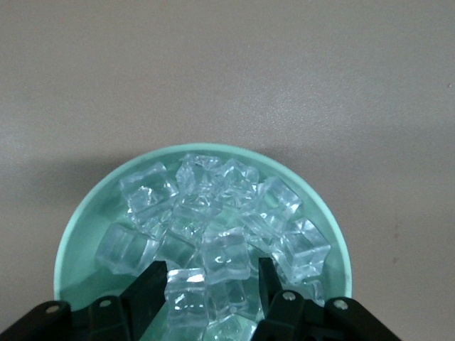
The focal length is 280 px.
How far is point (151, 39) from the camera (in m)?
0.16
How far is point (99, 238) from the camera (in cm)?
14.7
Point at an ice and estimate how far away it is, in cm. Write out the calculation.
Position in the image: (126, 251)
Edge pixels: (115, 274), (136, 232)
Size in pixels = √((136 - 115)² + (274 - 232)²) = 47 px
True size ≈ 2.5 cm
Distance from the camera = focal length · true size / size in pixels = 280 · 2.5 / 47 = 14.9 cm
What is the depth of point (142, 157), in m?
0.15
